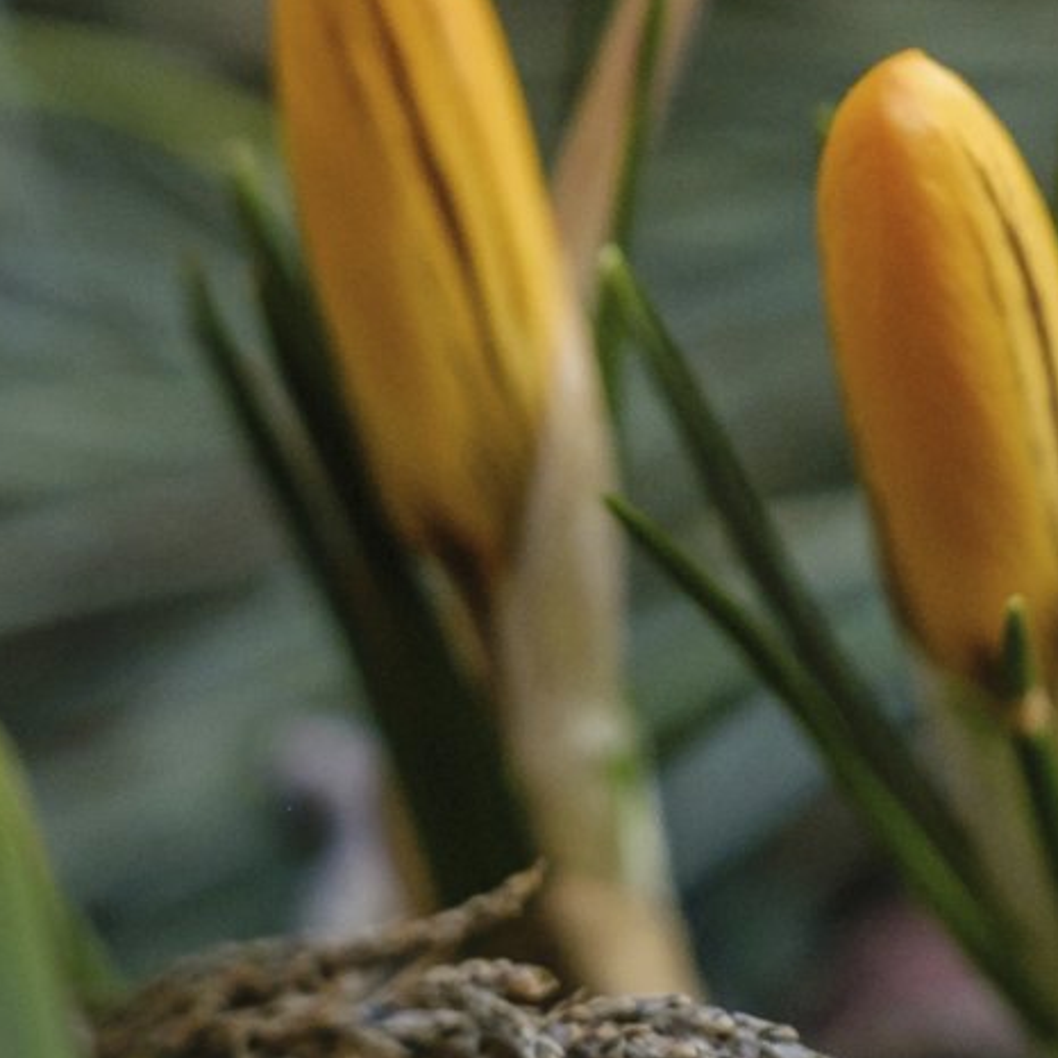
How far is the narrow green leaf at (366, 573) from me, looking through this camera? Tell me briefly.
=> 5.6 inches, roughly.
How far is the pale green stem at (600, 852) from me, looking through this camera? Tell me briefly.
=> 5.7 inches, roughly.
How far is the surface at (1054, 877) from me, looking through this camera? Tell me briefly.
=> 5.7 inches, roughly.
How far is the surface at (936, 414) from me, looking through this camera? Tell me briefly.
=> 5.2 inches, roughly.
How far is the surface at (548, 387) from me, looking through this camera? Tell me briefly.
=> 5.5 inches, roughly.
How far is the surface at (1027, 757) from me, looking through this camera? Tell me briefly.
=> 5.5 inches, roughly.
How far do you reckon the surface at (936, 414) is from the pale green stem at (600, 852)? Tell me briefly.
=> Straight line: 1.0 inches.
